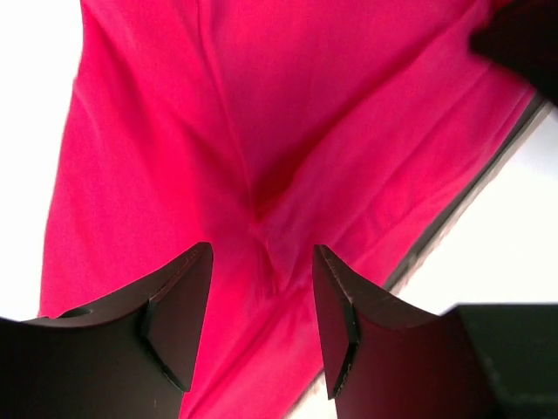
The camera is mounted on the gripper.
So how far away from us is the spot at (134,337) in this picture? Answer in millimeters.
70
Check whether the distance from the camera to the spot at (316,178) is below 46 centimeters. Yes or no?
Yes.
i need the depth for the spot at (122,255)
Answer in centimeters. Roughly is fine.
18
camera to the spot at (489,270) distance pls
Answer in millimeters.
265
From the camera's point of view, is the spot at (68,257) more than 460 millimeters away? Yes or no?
No.
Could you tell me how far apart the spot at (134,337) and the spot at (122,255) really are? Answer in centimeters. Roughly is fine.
13
